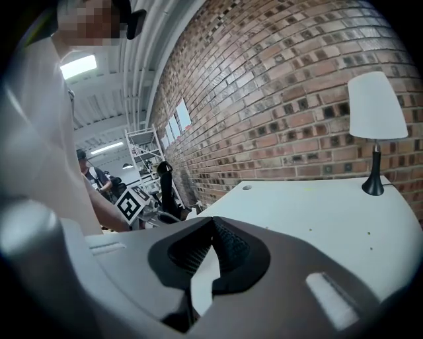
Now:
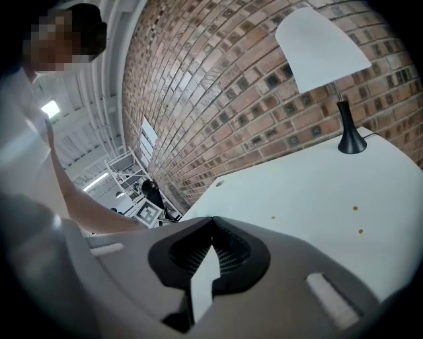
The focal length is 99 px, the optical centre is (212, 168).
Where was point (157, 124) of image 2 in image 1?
[195, 111]
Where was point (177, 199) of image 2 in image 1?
[185, 188]
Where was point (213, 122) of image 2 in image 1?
[261, 128]
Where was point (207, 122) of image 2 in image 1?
[254, 125]
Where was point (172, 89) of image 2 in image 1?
[227, 82]
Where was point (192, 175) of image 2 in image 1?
[214, 170]
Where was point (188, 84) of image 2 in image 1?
[247, 83]
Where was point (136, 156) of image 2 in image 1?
[157, 135]
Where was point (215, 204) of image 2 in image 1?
[246, 206]
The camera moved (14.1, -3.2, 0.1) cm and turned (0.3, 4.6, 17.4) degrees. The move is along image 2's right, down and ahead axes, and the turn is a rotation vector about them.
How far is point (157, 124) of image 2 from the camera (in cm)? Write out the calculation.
Same point in image 1: (195, 111)
Lens distortion: too large to triangulate
Depth ≈ 79.9 cm
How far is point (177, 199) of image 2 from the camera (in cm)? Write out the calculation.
Same point in image 1: (185, 188)
Lens distortion: small
Corrected for the turn = (185, 188) rotated by (-0.3, -4.6, -17.4) degrees = (184, 198)
Parallax in x = 184 - 177 = 7 px, too small to triangulate
Depth ≈ 165.4 cm
